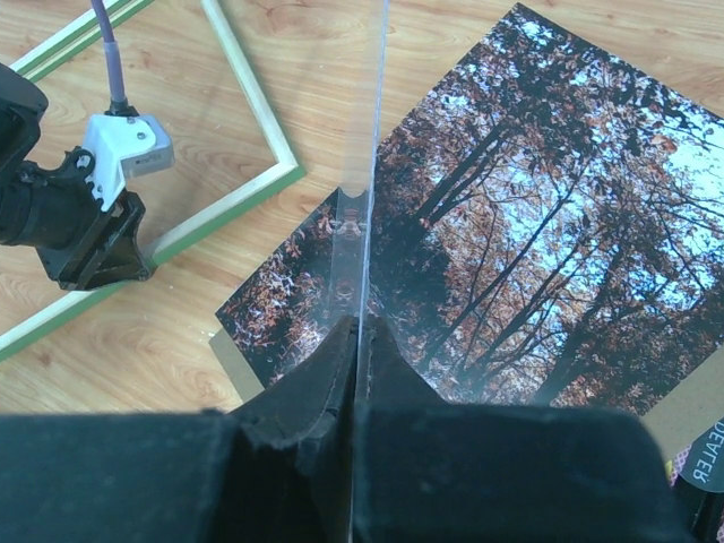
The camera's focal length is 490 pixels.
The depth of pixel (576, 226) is 350 millimeters.
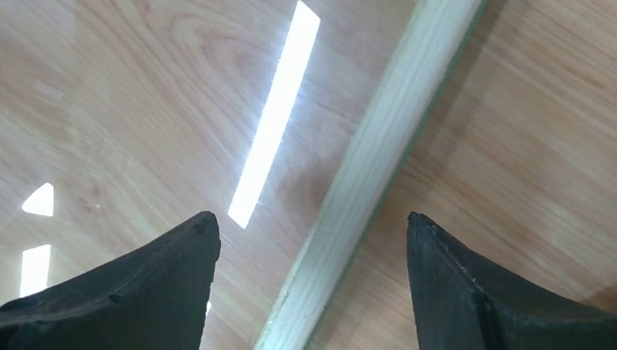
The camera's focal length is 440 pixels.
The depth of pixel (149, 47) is 194 millimeters.
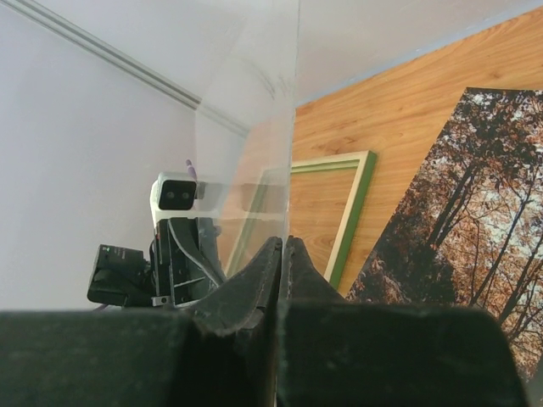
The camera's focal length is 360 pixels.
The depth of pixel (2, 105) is 817 millimeters.
